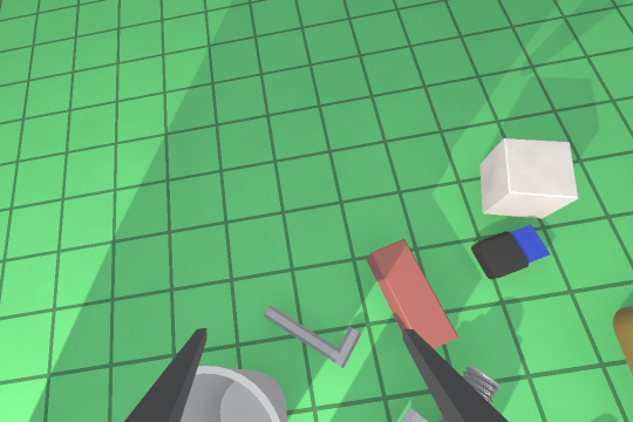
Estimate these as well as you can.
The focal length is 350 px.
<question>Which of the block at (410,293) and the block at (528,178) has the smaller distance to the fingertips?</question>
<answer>The block at (410,293)</answer>
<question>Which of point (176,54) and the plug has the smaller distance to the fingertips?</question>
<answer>The plug</answer>
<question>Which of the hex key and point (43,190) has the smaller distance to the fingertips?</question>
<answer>The hex key</answer>
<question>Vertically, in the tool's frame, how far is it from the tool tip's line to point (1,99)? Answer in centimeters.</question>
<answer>11.1 cm up</answer>
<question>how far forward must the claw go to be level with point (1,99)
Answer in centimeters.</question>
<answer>24.3 cm</answer>
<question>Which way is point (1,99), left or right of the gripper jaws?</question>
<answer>Left</answer>
